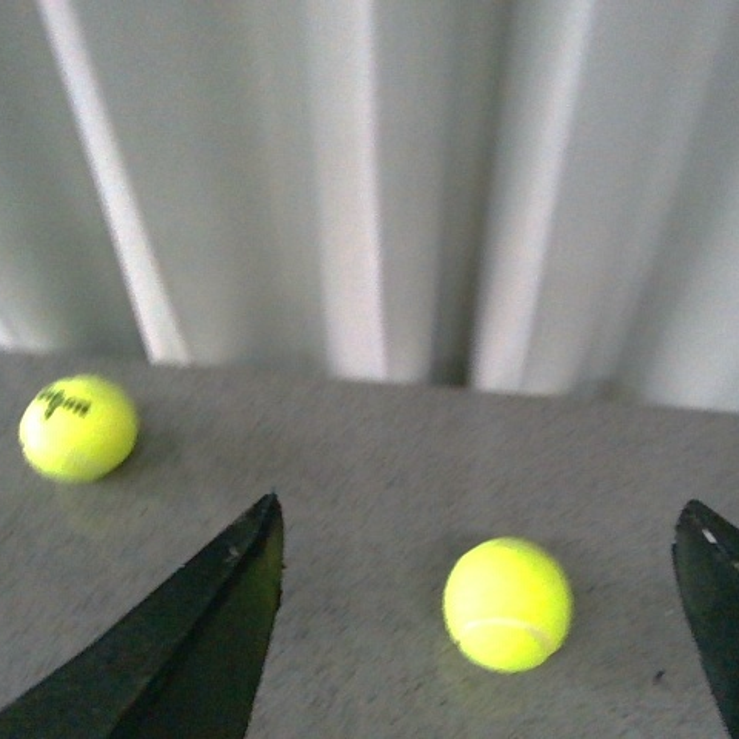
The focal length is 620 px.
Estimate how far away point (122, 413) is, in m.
0.412
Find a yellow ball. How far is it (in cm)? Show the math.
Position in the image: (510, 605)
Edge pixels: (508, 538), (508, 672)
Size in pixels = 672 - 538 = 134 px
Physical size ≈ 6.6 cm
Depth = focal length * physical size / size in pixels = 620 * 6.6 / 134 = 30.5 cm
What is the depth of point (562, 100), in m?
0.342
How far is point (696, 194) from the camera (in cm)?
42.2
